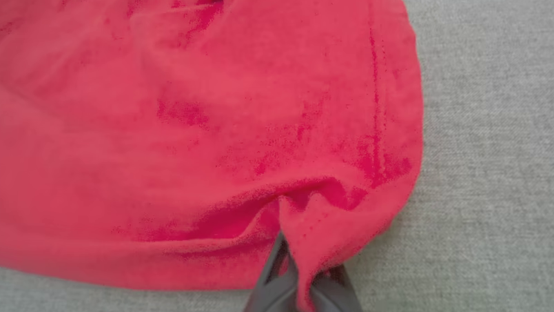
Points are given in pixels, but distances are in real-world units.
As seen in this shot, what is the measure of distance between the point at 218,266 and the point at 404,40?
0.106m

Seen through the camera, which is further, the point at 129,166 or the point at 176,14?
the point at 176,14

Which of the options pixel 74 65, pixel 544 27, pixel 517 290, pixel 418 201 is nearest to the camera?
pixel 517 290

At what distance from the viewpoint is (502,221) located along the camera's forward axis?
0.322 feet

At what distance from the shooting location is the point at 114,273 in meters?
0.116

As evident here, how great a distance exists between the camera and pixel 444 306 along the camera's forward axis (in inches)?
3.45

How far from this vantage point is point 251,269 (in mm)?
103

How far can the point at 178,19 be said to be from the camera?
16.3 cm

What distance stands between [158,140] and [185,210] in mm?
38

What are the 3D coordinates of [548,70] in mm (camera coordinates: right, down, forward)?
(113, -36, 133)

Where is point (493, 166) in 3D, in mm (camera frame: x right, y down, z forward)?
(75, 3, 110)

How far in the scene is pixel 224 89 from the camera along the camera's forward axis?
136mm

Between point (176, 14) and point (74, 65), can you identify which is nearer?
point (176, 14)

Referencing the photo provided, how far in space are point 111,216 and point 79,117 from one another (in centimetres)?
6.2

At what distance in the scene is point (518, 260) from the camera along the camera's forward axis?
0.295 feet

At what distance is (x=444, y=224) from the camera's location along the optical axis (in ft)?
0.334

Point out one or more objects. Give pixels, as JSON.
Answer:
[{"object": "red hem", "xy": [323, 226]}]

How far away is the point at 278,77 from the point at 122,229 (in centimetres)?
7.9
